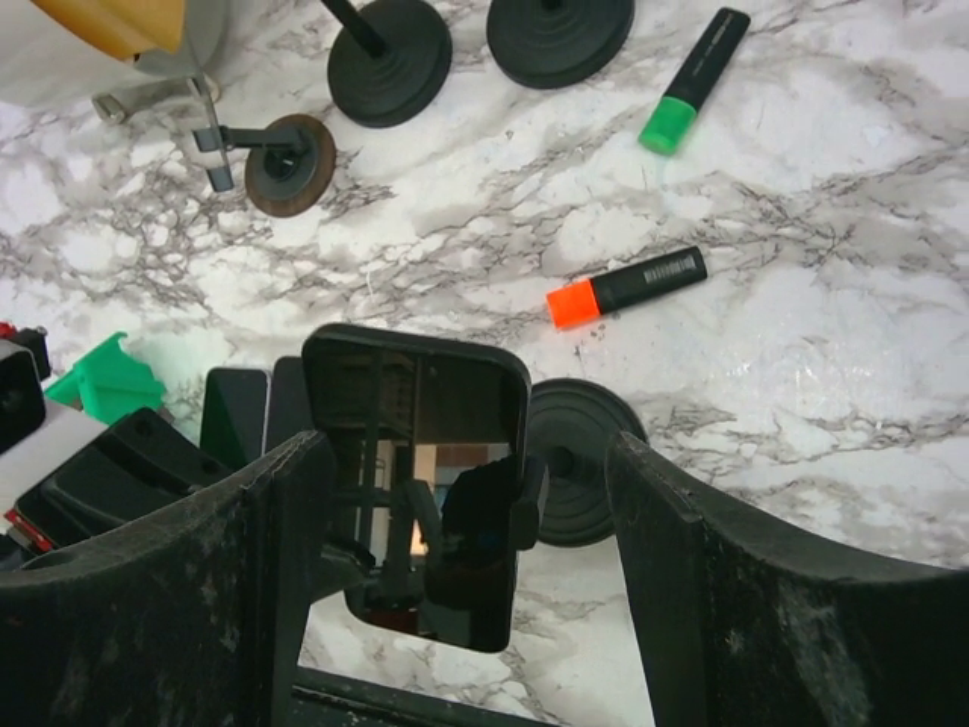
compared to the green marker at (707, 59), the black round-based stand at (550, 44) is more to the left in this shot.
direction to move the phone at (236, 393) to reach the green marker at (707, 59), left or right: right
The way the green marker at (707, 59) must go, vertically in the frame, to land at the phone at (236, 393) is down.
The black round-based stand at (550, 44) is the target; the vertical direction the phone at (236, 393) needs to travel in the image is up.
